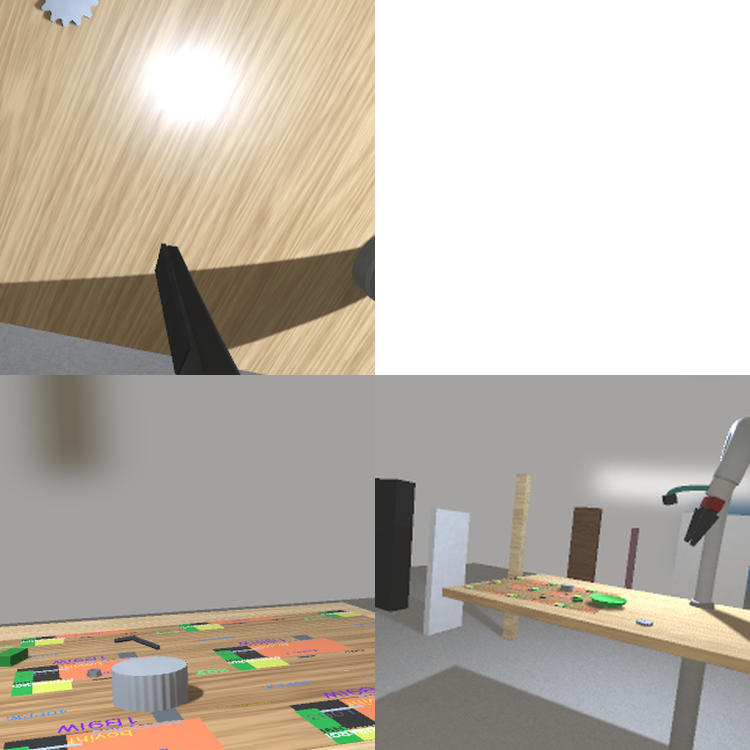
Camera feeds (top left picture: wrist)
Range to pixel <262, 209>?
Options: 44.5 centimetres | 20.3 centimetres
44.5 centimetres
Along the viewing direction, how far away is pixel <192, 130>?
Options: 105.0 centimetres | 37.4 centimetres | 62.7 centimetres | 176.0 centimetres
37.4 centimetres
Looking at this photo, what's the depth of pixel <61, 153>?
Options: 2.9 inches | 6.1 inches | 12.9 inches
12.9 inches
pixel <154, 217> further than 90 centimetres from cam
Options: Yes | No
No
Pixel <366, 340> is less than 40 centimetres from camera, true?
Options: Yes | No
No
